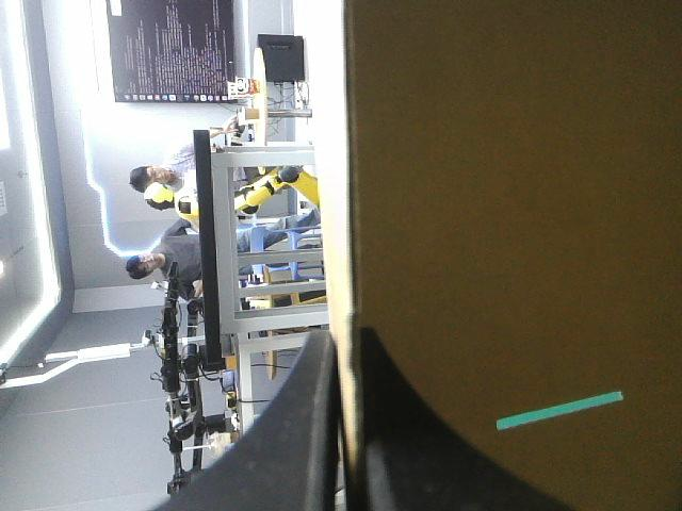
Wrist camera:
| point x=174, y=22 range from camera | 15.8 feet |
| front-most of point x=388, y=447, point x=261, y=309 | Point x=388, y=447 |
| line length point x=261, y=309 to point x=174, y=22 | 12.8 feet |
| Euclidean distance point x=114, y=70 to point x=146, y=122 | 1.7 feet |
| point x=271, y=422 camera range | 0.3 feet |
| distance to point x=114, y=70 minus distance to point x=218, y=180 | 10.5 feet |
| point x=146, y=122 z-depth | 16.4 feet |
